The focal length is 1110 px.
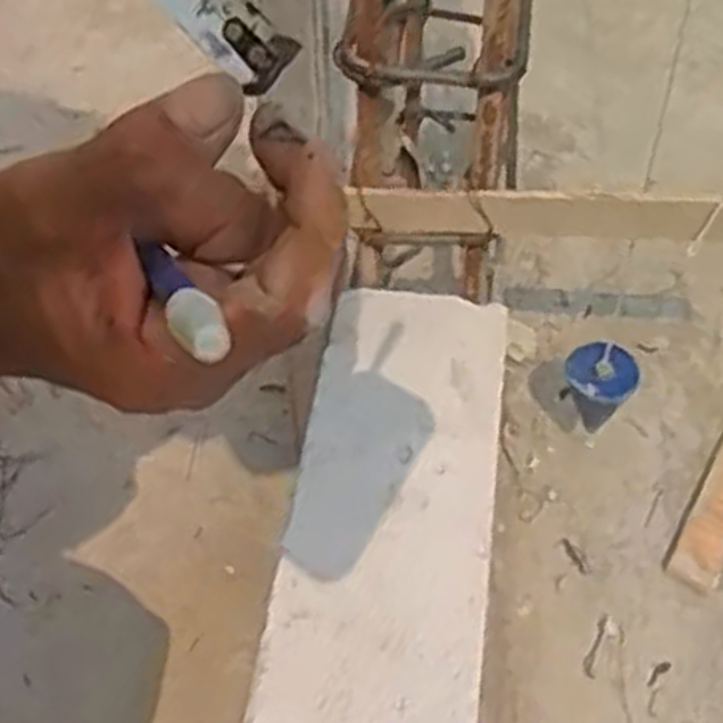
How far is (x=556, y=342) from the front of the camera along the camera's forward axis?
0.925m

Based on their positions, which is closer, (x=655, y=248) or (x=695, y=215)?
(x=695, y=215)

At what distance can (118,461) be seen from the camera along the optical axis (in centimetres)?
83.4

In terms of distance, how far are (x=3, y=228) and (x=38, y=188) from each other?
0.056 ft

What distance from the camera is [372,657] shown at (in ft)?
1.668

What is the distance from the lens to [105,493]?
820mm

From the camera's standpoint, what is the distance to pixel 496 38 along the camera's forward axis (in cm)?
53.1

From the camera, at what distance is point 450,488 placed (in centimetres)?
56.2

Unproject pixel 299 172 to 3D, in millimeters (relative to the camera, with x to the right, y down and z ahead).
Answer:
(-16, -47, 277)

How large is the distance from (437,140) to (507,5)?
1.626ft

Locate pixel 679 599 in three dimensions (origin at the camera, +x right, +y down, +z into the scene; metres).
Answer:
(0.214, 0.161, 0.781)

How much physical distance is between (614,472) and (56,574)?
0.412m

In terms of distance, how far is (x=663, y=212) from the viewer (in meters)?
0.588

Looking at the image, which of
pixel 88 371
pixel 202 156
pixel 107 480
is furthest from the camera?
pixel 107 480

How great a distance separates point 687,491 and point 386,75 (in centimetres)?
43.2

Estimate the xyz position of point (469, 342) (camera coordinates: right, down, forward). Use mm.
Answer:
(60, -11, 622)

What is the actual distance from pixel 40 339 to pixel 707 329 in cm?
75.3

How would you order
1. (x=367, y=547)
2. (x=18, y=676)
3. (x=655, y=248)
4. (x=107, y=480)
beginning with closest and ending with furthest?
(x=367, y=547) < (x=18, y=676) < (x=107, y=480) < (x=655, y=248)

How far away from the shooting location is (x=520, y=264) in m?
1.009

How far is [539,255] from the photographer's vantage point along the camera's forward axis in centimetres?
100.5

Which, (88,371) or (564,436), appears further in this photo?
(564,436)

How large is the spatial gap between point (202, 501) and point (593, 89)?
2.019ft

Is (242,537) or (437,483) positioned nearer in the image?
(437,483)
